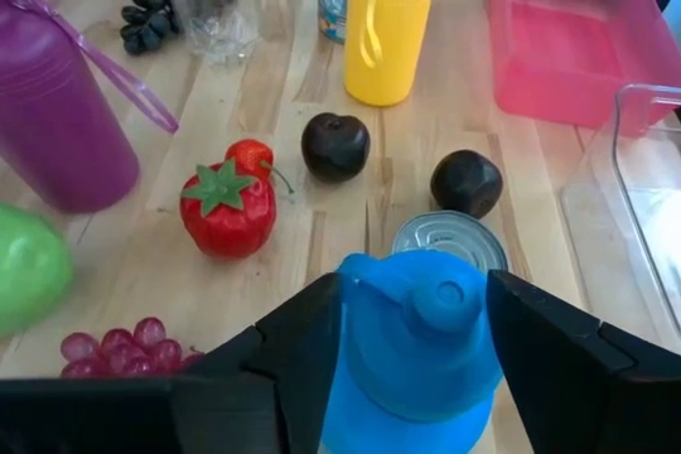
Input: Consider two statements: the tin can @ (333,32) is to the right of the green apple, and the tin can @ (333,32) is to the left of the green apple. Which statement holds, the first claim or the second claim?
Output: the first claim
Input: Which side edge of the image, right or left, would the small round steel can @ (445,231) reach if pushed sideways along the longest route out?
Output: left
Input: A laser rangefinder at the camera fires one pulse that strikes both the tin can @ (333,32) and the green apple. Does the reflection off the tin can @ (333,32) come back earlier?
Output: no
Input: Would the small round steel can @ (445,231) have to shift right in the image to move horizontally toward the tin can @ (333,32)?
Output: no
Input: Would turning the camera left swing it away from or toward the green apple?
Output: toward
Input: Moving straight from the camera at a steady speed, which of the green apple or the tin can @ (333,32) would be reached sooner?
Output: the green apple
